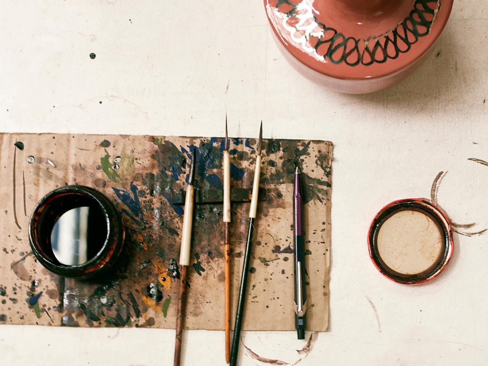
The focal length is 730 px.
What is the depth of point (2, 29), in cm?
58.4
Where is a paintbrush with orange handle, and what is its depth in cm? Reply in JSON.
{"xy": [227, 235], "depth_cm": 56.6}
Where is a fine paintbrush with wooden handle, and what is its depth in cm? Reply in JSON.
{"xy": [245, 264], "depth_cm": 56.6}
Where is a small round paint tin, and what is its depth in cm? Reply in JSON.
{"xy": [76, 231], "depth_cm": 55.2}
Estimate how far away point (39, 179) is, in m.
0.575
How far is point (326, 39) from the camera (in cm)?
53.1
